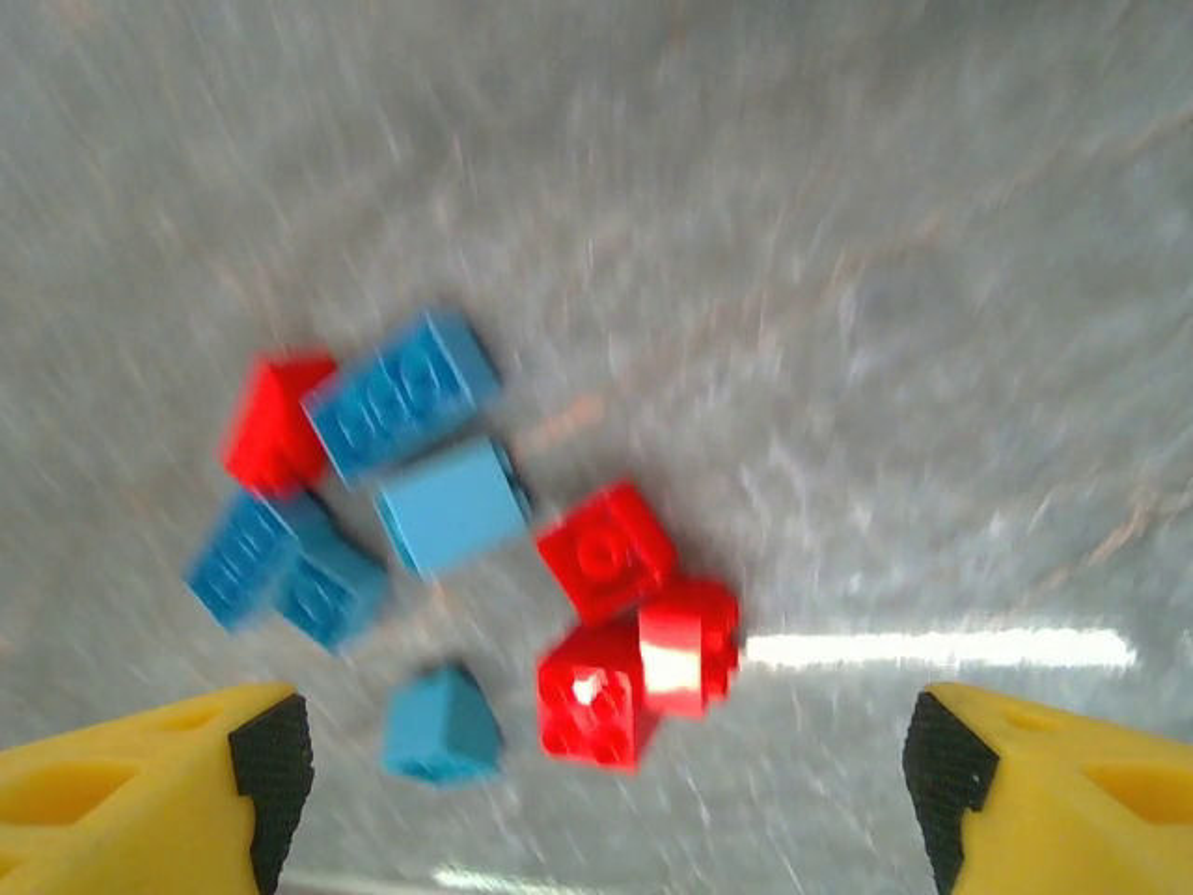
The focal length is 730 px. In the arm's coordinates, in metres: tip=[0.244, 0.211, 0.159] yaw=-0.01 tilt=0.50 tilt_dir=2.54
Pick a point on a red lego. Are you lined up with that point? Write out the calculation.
Red lego: at (610, 554)
Spot straight below the gripper: (797, 480)
Gap right in the picture ≈ -0.052 m
Gap up in the picture ≈ -0.024 m
Picture right, in the arm's axes = (cos(yaw), sin(yaw)) = (cos(-0.01), sin(-0.01)) = (1.000, -0.010)
Picture up, in the arm's axes = (-sin(yaw), cos(yaw)) = (0.010, 1.000)
Move = gap right * picture right + gap up * picture up = -0.052 * (1.000, -0.010) + (-0.024) * (0.010, 1.000) = (-0.052, -0.023) m
Target = tip + move = (0.244, 0.211) + (-0.052, -0.023) = (0.192, 0.188) m
Length of the move = sqrt((-0.052)^2 + (-0.023)^2) = 0.057 m
Lined up (within 0.02 m)? 0.057 >= 0.02, so no
